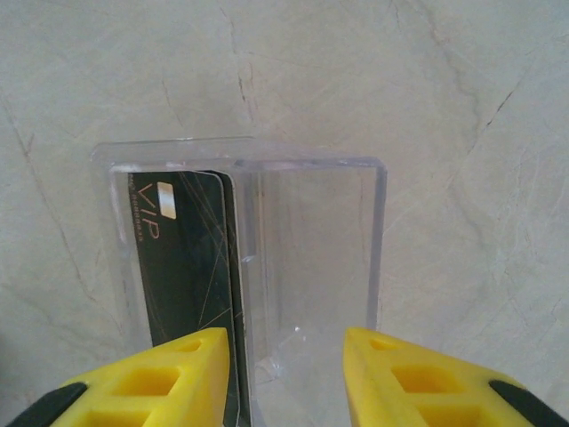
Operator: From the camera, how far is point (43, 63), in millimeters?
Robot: 116 mm
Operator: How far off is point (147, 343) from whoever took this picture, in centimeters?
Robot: 15.2 cm
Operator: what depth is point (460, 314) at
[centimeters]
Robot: 18.2 cm
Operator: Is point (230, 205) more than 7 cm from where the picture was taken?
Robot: yes
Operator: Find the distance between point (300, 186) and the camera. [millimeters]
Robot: 145 mm
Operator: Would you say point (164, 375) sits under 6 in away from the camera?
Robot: yes
